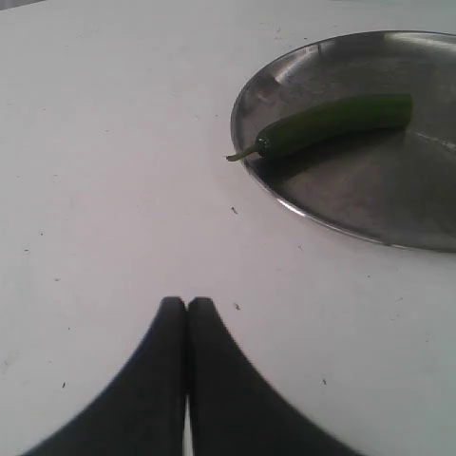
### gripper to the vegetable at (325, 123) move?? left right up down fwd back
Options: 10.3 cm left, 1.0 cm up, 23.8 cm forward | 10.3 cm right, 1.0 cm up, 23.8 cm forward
10.3 cm right, 1.0 cm up, 23.8 cm forward

